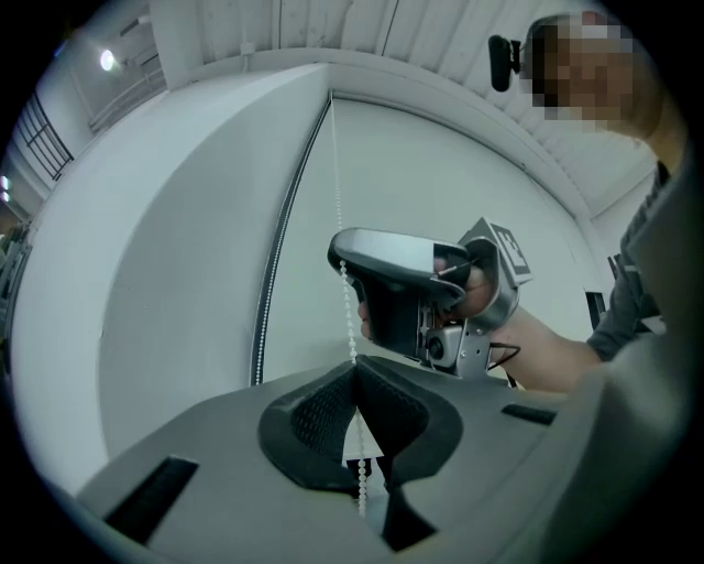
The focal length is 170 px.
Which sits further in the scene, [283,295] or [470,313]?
[283,295]

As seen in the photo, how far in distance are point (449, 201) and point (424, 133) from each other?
1.711ft

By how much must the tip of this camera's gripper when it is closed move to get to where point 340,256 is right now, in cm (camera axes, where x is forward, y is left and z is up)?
(0.8, 1.7, 7.0)

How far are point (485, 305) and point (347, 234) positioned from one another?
5.01 inches

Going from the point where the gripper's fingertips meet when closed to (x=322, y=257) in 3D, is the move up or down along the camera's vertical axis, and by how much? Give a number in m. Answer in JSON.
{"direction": "up", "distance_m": 0.093}

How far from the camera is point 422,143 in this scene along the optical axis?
0.544 meters

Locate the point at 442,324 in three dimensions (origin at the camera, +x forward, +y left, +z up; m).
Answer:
(0.145, -0.087, -0.043)

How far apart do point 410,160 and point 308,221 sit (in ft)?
1.394

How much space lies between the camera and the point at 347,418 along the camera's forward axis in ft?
0.289

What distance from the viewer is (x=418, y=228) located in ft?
1.124

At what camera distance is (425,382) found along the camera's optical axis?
0.068 m

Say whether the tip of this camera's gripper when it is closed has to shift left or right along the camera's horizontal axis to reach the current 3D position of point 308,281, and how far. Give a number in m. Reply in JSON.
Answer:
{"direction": "left", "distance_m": 0.080}

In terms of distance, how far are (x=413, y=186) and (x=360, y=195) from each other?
0.542 feet

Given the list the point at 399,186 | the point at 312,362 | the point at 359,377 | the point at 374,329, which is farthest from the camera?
the point at 399,186

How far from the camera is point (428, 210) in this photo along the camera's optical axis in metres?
0.372

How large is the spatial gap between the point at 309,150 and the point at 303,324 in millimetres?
484

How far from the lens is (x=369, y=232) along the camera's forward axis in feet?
0.396

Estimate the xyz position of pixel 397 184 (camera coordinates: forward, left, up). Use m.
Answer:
(0.392, -0.118, 0.250)

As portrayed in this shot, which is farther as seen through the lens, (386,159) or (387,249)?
(386,159)

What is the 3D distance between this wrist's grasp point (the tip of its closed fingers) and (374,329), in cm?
3.5

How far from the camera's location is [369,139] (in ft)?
1.570

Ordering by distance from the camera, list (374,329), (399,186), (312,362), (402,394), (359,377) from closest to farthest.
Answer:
(402,394), (359,377), (374,329), (312,362), (399,186)

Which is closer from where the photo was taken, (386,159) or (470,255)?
(470,255)

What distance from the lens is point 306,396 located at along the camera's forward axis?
0.201ft

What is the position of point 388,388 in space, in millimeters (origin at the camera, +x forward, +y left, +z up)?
(73, -18, -54)

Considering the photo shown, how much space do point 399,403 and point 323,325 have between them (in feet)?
0.618

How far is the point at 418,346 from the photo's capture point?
0.142 meters
